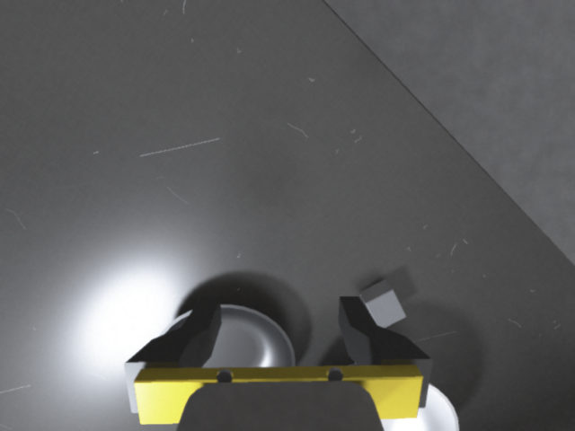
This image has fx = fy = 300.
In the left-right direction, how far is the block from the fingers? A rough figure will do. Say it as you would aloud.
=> Four inches to the right
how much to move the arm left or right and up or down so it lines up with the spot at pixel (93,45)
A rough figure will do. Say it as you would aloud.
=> Five inches to the left and six inches up
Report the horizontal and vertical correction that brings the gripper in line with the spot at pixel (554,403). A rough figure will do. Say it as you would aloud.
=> Thirteen inches to the right and nine inches down
